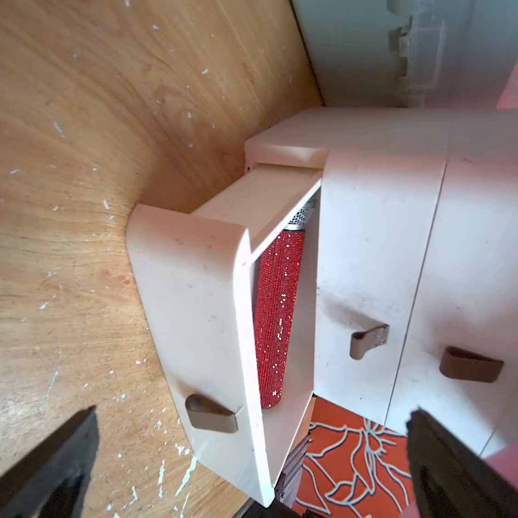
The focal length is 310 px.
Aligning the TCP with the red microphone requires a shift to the right.
